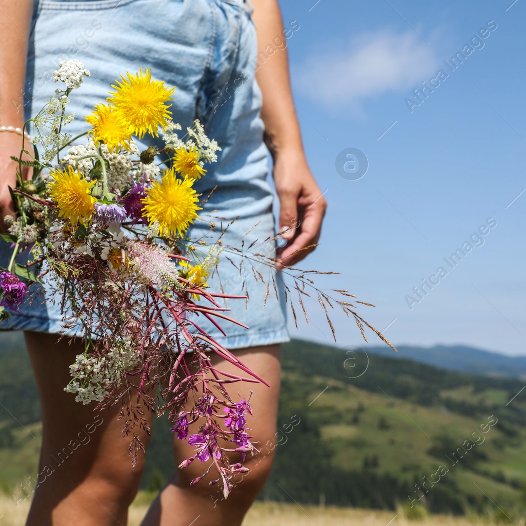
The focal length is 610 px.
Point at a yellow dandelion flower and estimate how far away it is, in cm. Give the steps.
Position in the image: (171, 204)
Edges: (168, 235), (173, 169)
Apparent size = √((173 - 168)² + (235 - 169)²) = 66 px
Real size ≈ 6.1 cm
Distance = focal length · real size / apparent size = 610 · 6.1 / 66 = 56.4 cm
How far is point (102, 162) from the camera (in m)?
0.554
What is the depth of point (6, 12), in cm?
61.7
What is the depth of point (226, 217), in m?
0.778
